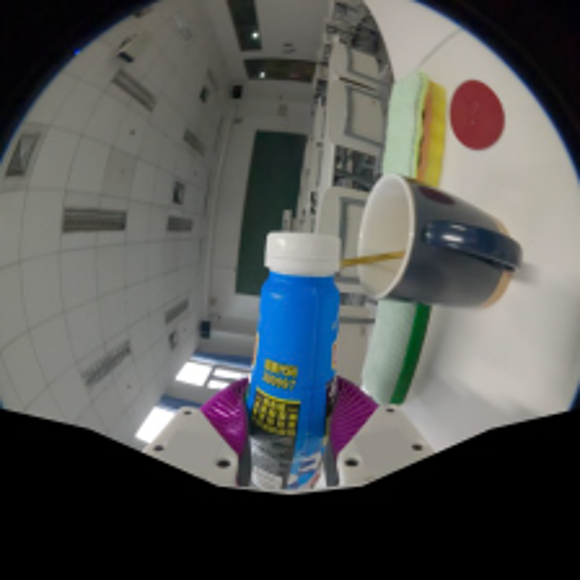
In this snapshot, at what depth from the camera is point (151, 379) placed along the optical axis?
3.307 meters

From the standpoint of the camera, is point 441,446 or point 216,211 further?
point 216,211

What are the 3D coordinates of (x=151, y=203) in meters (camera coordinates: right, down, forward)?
(-2.141, -1.323, 2.826)

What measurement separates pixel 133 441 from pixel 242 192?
6384 millimetres

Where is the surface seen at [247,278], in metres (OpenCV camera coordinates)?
(-1.214, -0.303, 6.315)

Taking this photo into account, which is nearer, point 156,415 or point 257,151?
point 156,415

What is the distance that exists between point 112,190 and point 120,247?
77.9cm

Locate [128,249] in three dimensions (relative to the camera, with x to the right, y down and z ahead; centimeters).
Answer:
(-222.2, -53.7, 248.0)

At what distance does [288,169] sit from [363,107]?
5.484 meters

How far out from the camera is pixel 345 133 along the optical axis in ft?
2.722

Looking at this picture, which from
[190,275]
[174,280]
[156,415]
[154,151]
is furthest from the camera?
[190,275]

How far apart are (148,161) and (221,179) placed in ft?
11.556

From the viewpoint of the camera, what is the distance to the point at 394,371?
0.231 metres

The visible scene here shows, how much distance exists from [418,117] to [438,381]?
0.285 m

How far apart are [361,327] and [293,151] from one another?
6.195 metres

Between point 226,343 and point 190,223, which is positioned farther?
point 226,343

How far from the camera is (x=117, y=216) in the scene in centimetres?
208.9

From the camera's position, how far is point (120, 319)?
7.966ft

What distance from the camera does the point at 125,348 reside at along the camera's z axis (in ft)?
8.355

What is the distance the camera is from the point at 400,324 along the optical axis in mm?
234

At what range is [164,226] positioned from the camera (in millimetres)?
3420

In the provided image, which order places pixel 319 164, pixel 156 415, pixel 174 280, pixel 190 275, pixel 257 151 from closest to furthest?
pixel 319 164
pixel 156 415
pixel 174 280
pixel 190 275
pixel 257 151

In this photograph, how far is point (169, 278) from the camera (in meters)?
3.932
